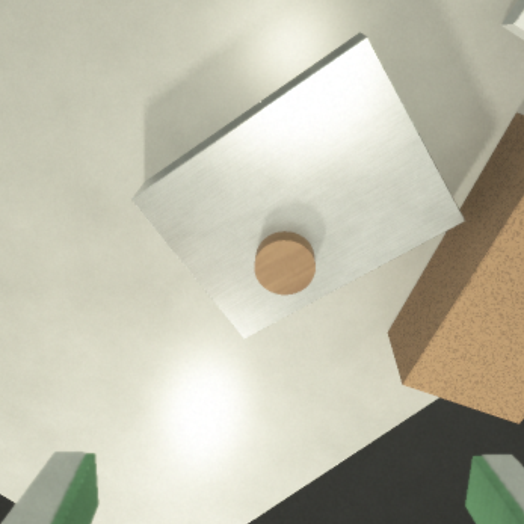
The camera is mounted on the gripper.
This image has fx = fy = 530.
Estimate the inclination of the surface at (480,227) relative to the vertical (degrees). 0
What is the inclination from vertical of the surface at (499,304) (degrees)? 90
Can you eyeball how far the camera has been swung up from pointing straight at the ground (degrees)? 27
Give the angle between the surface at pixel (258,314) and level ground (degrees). 0
